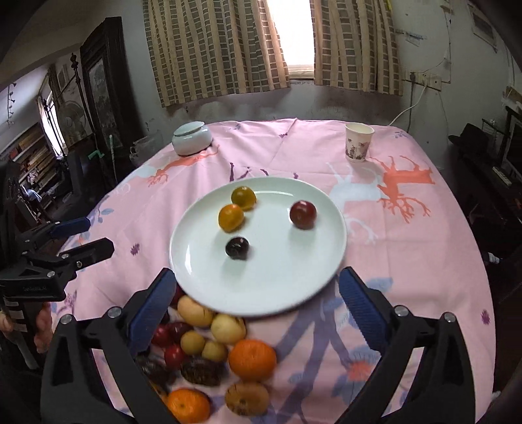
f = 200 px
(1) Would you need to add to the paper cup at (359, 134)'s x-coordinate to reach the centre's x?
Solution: no
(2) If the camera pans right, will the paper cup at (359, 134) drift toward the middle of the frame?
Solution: yes
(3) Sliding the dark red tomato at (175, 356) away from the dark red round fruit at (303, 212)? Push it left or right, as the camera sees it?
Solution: left
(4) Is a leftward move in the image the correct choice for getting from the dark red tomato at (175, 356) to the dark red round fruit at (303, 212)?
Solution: no
